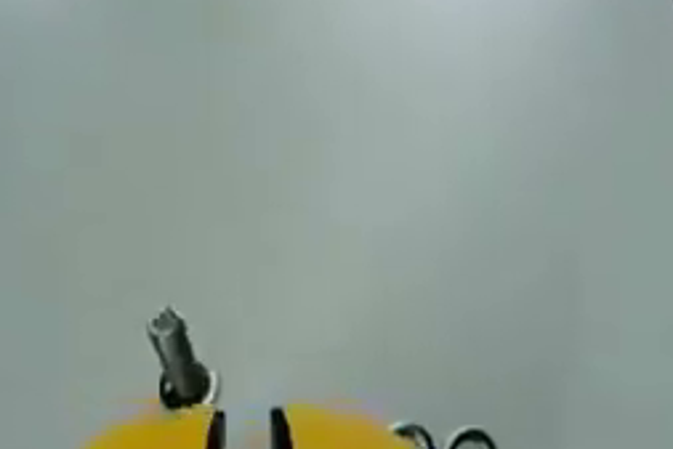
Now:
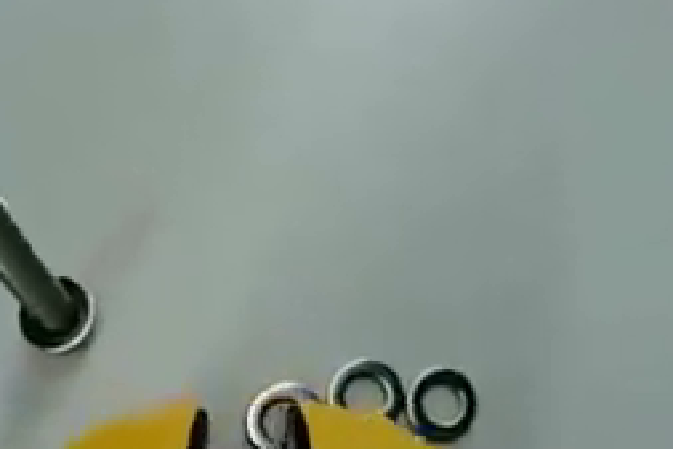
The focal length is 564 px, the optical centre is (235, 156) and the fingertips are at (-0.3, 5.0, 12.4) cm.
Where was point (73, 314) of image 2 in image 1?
[202, 387]
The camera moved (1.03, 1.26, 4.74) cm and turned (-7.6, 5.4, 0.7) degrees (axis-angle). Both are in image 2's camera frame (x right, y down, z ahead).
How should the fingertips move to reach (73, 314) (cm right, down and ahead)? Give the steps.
Match in image 1: (202, 387)
Lens distortion: too large to triangulate
Estimated depth ≈ 13.0 cm
Right of the camera ≈ -4.0 cm
Down from the camera ≈ 3.9 cm
From the fingertips = (right, down, depth) - fingertips = (-4.0, 3.9, 13.0) - (-0.3, 5.0, 12.4) = (-3.7, -1.1, 0.6) cm
Between the fingers? maybe
